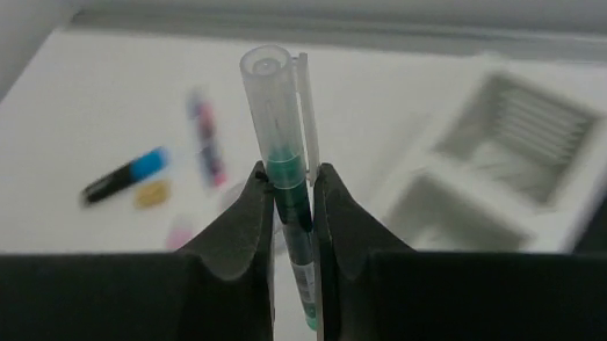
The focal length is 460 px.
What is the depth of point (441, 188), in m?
0.288
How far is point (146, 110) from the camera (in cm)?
57.9
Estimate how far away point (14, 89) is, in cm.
68.9
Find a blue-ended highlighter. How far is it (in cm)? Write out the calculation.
Pixel: (154, 160)
Edge pixels: (82, 200), (168, 153)
Apparent span = √((168 − 82)² + (200 − 153)²) = 98 px
True span ≈ 10.9 cm
Distance = focal length × true span / apparent span = 460 × 10.9 / 98 = 51.2 cm
